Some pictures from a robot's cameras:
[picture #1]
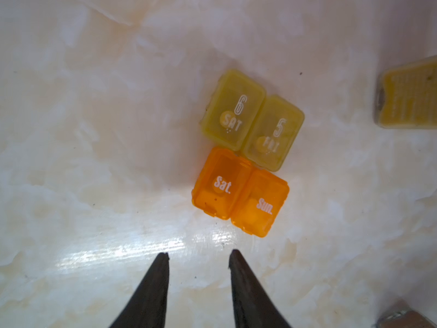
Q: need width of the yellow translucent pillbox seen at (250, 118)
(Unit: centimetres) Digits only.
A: 3.1
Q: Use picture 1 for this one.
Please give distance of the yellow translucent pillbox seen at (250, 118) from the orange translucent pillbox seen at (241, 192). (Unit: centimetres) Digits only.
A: 4.7
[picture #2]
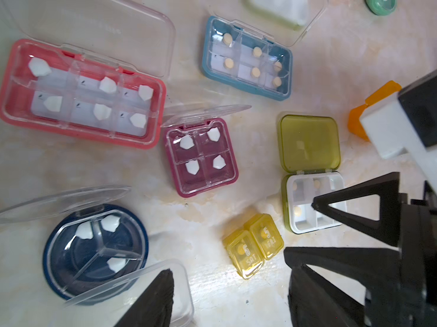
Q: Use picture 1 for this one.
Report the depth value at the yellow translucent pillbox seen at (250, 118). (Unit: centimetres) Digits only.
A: 12.0
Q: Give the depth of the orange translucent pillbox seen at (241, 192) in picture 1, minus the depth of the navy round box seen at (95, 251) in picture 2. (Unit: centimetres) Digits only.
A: -3.8
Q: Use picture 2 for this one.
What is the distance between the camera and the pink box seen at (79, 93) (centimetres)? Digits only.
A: 17.1
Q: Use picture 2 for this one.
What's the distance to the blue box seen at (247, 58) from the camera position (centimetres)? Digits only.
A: 24.0
